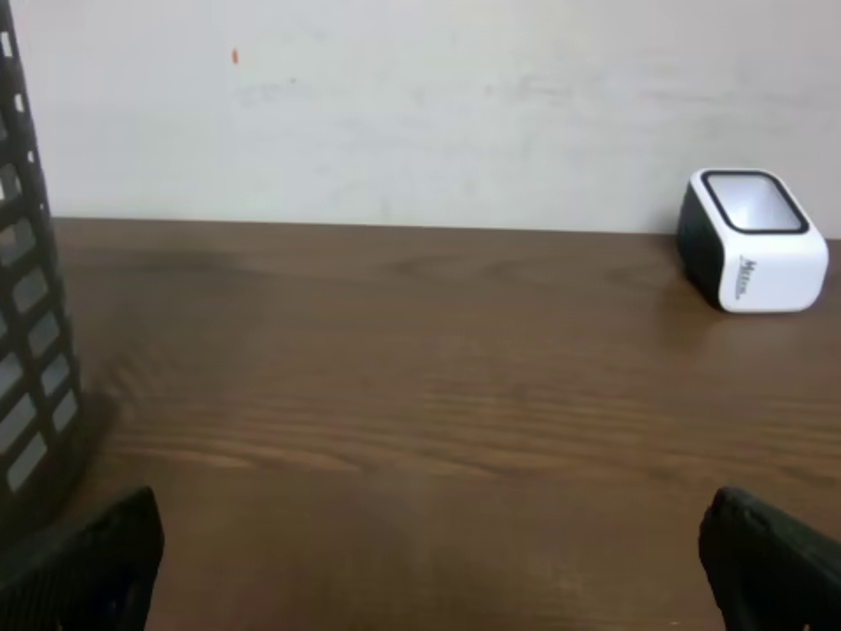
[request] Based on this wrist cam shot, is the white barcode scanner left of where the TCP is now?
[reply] no
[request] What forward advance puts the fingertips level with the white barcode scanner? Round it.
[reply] around 36 centimetres
